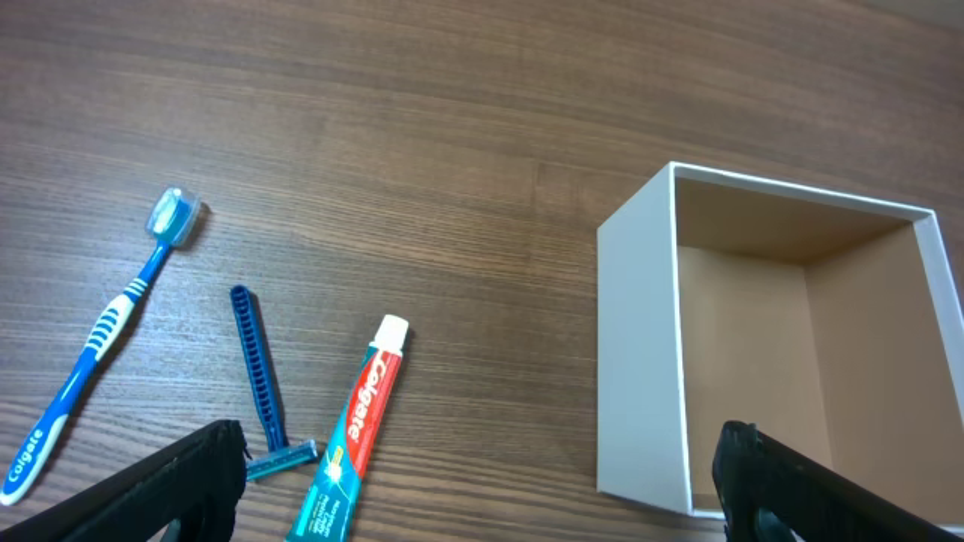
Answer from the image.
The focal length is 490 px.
Operator: If a robot told to pick up whichever of the toothpaste tube located at column 329, row 517 or the blue-and-white toothbrush located at column 178, row 204 is on the right grabbed the wrong one, which did it grab?
Robot: The blue-and-white toothbrush.
Operator: Which direction should the blue-and-white toothbrush located at column 178, row 204 be nudged, left or right, to bring it sideways toward the toothpaste tube located at column 329, row 517 in the picture?
Robot: Right.
Operator: If you pan a magnifier downward starting at the photo's top edge, which of the blue-and-white toothbrush located at column 178, row 204 or the toothpaste tube located at column 329, row 517 does it pass over first?
Robot: The blue-and-white toothbrush.
